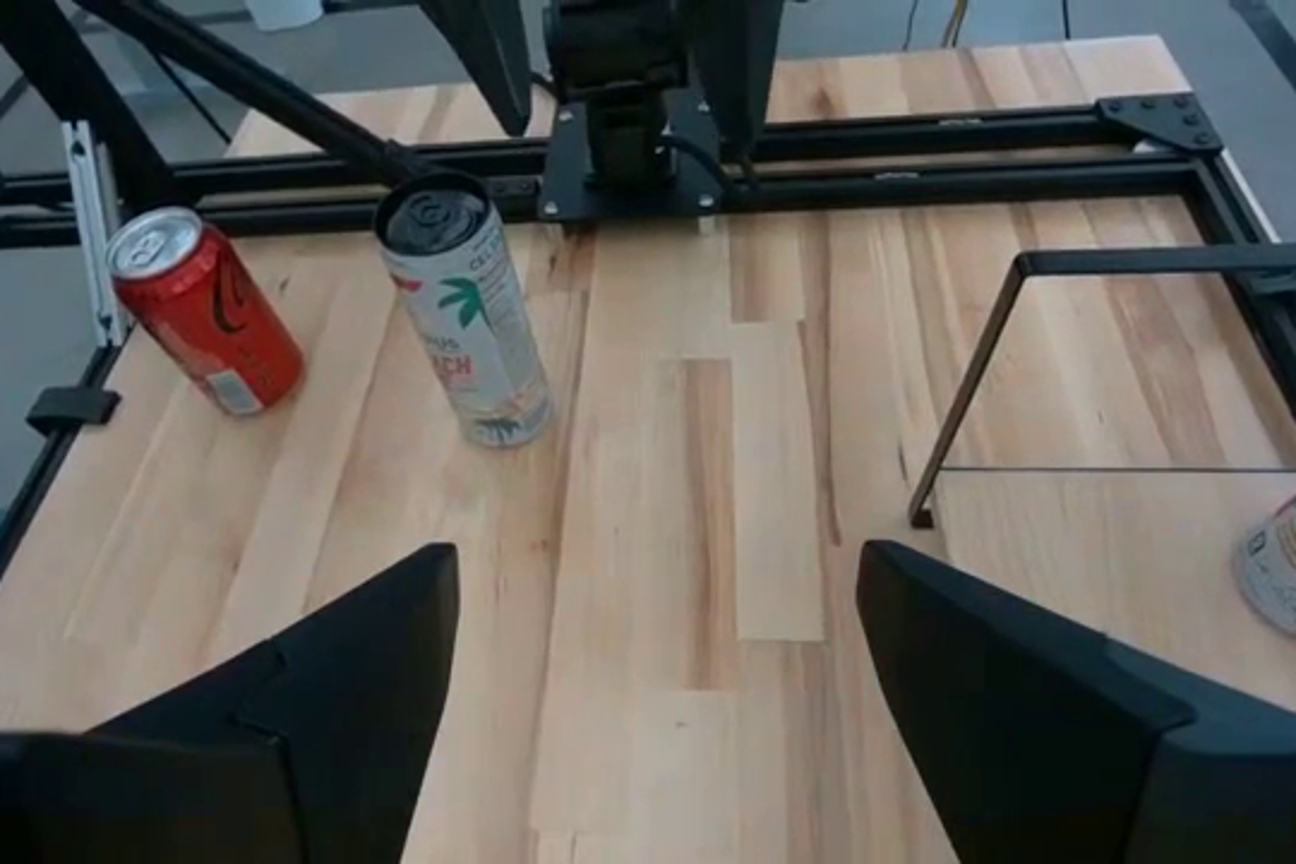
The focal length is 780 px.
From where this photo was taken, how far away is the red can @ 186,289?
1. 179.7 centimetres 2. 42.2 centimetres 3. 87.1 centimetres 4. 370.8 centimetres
2. 42.2 centimetres
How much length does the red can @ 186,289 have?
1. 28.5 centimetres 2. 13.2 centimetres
2. 13.2 centimetres
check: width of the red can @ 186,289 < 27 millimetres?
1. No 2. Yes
1. No
